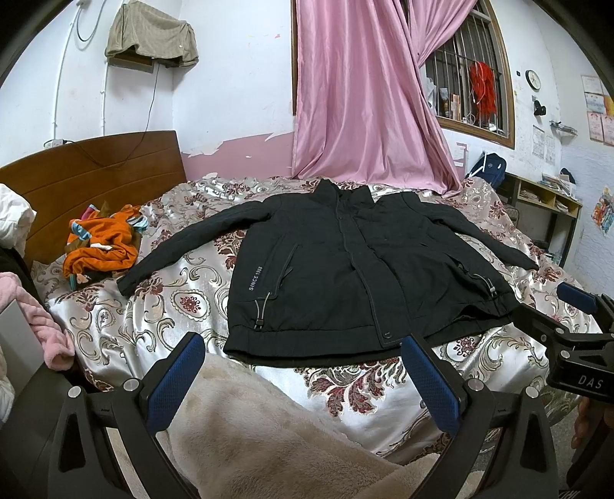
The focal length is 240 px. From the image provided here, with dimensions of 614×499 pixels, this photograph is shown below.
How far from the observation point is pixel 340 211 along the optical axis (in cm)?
76.7

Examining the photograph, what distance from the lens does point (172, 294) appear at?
1.309 feet

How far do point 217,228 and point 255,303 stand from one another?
0.29 metres

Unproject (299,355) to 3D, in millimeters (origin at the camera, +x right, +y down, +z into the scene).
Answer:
(-4, 122, 312)

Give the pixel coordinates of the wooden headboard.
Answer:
[88,173]

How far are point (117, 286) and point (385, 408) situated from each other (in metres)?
0.65

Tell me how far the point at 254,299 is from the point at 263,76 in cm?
160.1

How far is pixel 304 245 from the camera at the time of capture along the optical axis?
51.5cm

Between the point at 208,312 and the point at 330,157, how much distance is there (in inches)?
50.72

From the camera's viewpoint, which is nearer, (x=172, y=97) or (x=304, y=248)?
(x=304, y=248)

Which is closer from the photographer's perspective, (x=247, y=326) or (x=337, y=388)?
(x=337, y=388)

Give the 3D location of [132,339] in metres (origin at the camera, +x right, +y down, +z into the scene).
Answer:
(-0.291, 0.125, 0.315)

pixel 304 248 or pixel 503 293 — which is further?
pixel 304 248

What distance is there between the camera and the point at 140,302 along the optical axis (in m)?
0.38

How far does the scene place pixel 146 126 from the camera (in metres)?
1.08

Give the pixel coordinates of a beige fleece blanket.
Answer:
(261,434)

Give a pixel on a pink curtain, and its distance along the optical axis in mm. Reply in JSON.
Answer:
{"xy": [365, 115], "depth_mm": 1251}

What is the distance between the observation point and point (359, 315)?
0.34 m

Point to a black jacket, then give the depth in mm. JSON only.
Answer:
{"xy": [345, 265], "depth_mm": 451}

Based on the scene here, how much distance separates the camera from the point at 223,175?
156.8 centimetres

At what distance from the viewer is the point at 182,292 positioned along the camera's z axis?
409mm
